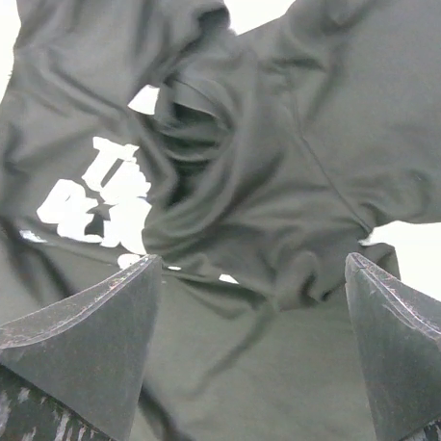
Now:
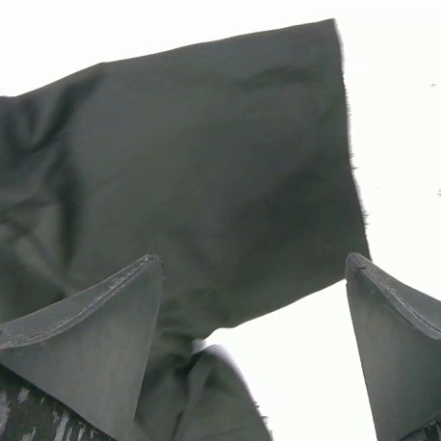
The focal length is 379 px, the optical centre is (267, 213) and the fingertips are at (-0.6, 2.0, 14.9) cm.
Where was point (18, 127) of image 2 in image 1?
[331, 11]
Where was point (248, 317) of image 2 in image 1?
out of view
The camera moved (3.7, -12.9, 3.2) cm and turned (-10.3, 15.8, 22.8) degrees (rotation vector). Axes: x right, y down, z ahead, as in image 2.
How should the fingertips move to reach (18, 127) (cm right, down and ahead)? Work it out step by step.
In image 1: (331, 11)
Lens distortion: small
With the camera's turn undone = (331, 11) rotated by (10.3, -15.8, -22.8) degrees = (119, -80)
Parallax in y = -80 - 127 = -207 px
Pixels from centre = -80 - 213 = -293 px
Depth = (focal length × move down - pixels from centre × move ahead) / parallax = (379 × (-12.9) - (-293) × 3.2) / (-207) = (-4889.1 - (-937.6)) / (-207) = -3951.5 / (-207) = 19.1 cm
Right of the camera ≈ -12.7 cm
Down from the camera ≈ -4.4 cm
Offset = (right, down, depth) - fingertips = (-12.7, -4.4, 19.1) - (-0.6, 2.0, 14.9) = (-12.1, -6.4, 4.2) cm
Between the fingers? no
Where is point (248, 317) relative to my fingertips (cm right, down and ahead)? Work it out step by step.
In image 1: out of view, so can't triangulate
Estimated depth ≈ 21.8 cm
Right of the camera = (x - centre x) × depth / focal length = (248 - 267) × 21.8 / 379 = -1.1 cm
Down from the camera = (y - centre y) × depth / focal length = (317 - 213) × 21.8 / 379 = 6.0 cm
Offset = (right, down, depth) - fingertips = (-1.1, 6.0, 21.8) - (-0.6, 2.0, 14.9) = (-0.5, 4.0, 6.9) cm
Between the fingers? no
